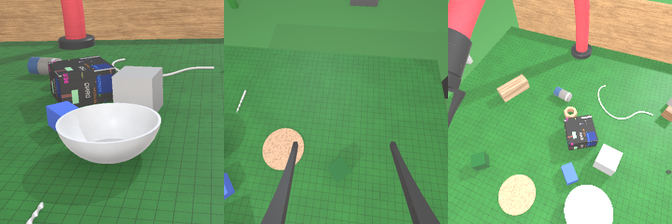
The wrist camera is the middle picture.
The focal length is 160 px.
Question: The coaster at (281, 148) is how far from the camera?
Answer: 38.6 centimeters.

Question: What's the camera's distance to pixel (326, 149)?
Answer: The camera is 39.1 centimeters from pixel (326, 149).

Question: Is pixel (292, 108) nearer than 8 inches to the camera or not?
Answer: no

